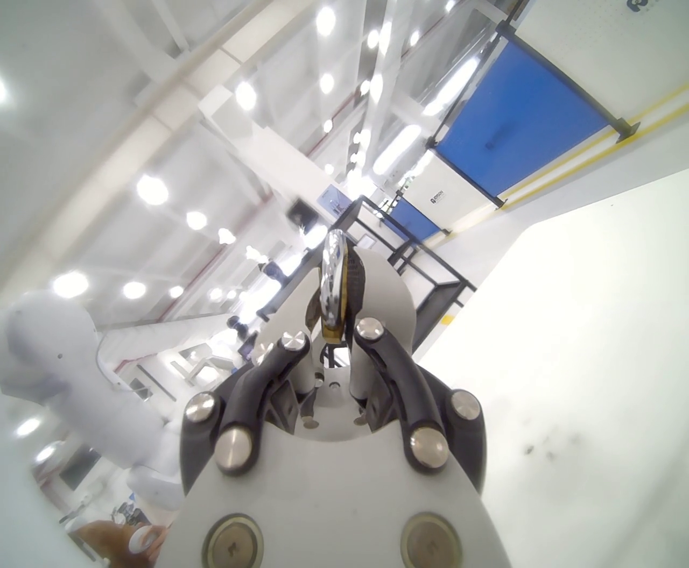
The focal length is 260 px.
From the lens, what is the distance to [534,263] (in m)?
0.48

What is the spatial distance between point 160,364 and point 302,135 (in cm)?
510.1

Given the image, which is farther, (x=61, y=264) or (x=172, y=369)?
(x=172, y=369)

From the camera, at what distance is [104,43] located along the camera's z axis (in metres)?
1.76

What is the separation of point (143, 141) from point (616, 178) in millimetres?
3800

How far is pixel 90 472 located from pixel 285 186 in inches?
217.94

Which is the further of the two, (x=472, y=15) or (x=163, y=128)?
(x=472, y=15)

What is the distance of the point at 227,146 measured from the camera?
365.8 cm

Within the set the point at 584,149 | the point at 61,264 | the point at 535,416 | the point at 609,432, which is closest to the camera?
the point at 609,432

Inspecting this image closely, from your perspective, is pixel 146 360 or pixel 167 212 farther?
pixel 146 360

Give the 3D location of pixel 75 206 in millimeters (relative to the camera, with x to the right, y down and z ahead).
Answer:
(-2506, -649, 2307)

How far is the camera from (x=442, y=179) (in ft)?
10.67

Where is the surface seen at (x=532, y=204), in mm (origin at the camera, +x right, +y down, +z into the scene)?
(1671, -613, 2189)

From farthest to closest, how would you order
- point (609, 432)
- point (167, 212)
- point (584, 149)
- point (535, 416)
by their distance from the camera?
point (167, 212), point (584, 149), point (535, 416), point (609, 432)

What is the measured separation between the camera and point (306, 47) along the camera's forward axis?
131.12 inches

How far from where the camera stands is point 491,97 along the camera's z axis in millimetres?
2093

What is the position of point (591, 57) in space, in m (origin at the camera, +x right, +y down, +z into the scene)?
(1.591, -1.379, 1.448)

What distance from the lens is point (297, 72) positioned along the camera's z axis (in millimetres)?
3604

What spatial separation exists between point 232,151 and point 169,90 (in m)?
1.28

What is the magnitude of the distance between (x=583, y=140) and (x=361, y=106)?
4.33 meters

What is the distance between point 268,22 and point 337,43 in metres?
1.66

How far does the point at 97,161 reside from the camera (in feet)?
7.73

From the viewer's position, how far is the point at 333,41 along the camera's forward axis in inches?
139.65
